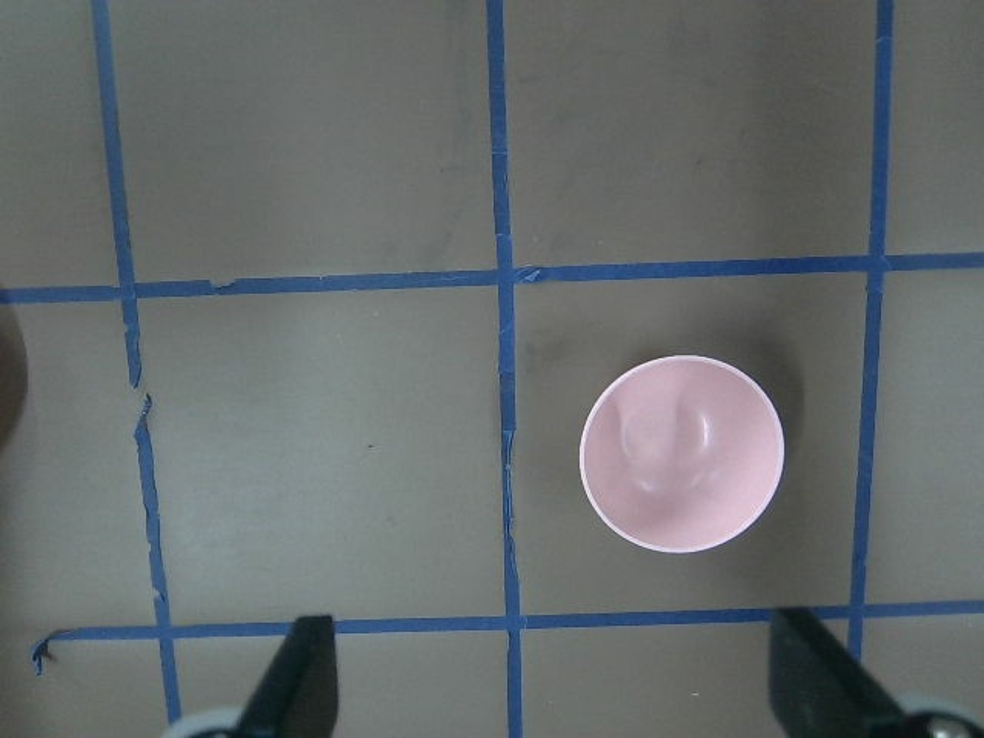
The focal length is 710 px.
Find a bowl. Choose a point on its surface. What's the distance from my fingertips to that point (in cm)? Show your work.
Where the fingertips would meet: pixel (548, 628), depth ≈ 16.0 cm
Bowl: pixel (680, 452), depth ≈ 47.0 cm
Forward = object depth - fingertip depth = 47.0 - 16.0 = 31.0 cm
Right of the fingertips ≈ 11.0 cm
Down from the fingertips ≈ -0.4 cm
Distance = sqrt(forward^2 + right^2 + down^2) = sqrt(31.0^2 + 11.0^2 + (-0.4)^2) = 32.9 cm
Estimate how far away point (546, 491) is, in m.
0.479
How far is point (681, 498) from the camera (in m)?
0.464
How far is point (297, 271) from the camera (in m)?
0.455
